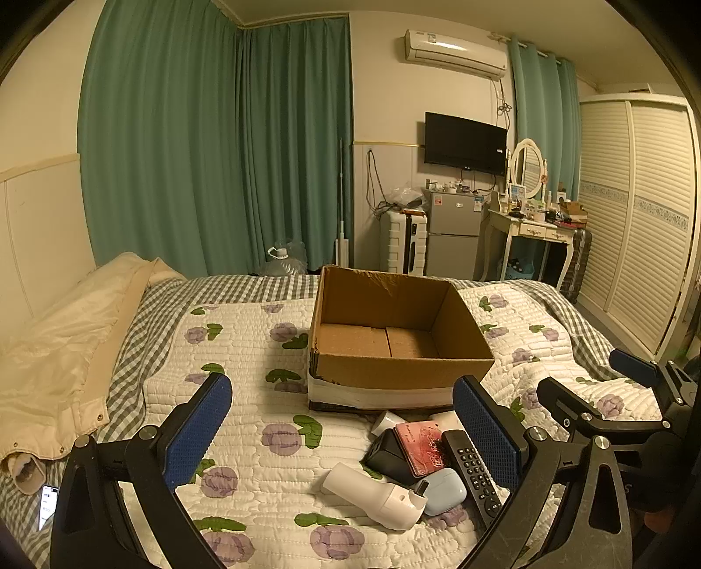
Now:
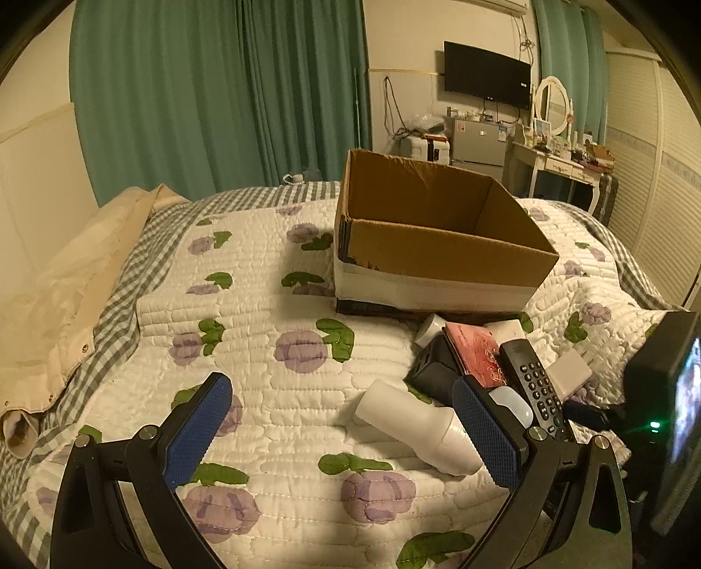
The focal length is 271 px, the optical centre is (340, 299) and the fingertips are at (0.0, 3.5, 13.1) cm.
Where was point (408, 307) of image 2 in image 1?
[365, 407]
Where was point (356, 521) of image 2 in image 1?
[320, 557]
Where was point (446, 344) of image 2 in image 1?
[395, 440]
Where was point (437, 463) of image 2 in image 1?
[382, 521]
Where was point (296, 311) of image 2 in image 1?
[277, 407]
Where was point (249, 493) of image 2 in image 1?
[247, 536]
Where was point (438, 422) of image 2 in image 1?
[381, 493]
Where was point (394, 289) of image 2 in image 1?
[353, 396]
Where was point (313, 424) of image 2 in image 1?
[291, 492]
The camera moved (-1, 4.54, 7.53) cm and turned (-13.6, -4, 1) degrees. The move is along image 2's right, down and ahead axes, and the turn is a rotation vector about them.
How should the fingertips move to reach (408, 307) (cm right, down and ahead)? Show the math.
In image 1: (365, 407)
Lens distortion: too large to triangulate
Depth by eye ~ 24.4 cm
Right of the camera ~ 6.3 cm
Down from the camera ~ 0.7 cm
From the fingertips = (right, down, depth) - fingertips = (6.3, 0.7, 24.4) - (0.0, 3.5, 13.1) = (6.3, -2.8, 11.3) cm
Between the fingers? no
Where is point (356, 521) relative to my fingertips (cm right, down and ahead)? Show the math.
In image 1: (320, 557)
Lens distortion: too large to triangulate
Depth by eye ~ 11.5 cm
Right of the camera ~ 0.9 cm
Down from the camera ~ 12.6 cm
From the fingertips = (right, down, depth) - fingertips = (0.9, 12.6, 11.5) - (0.0, 3.5, 13.1) = (0.9, 9.1, -1.6) cm
Between the fingers? no
